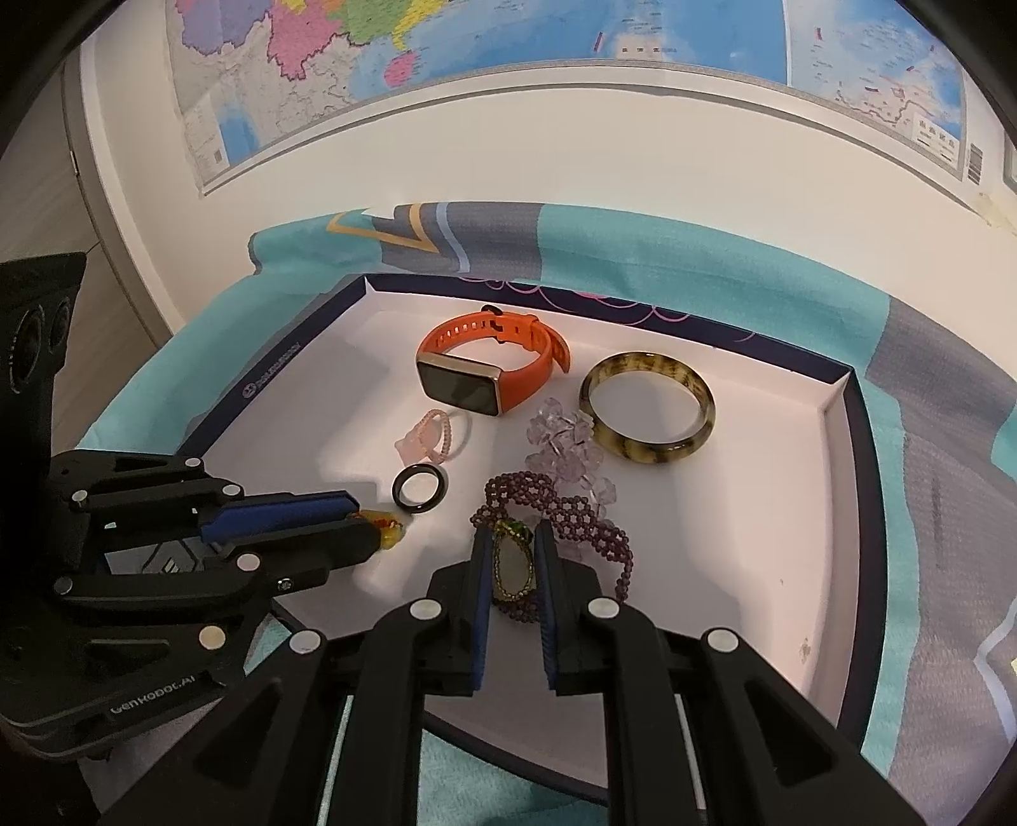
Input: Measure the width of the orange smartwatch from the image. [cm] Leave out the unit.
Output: 6.7
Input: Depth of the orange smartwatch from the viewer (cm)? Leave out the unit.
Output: 16.5
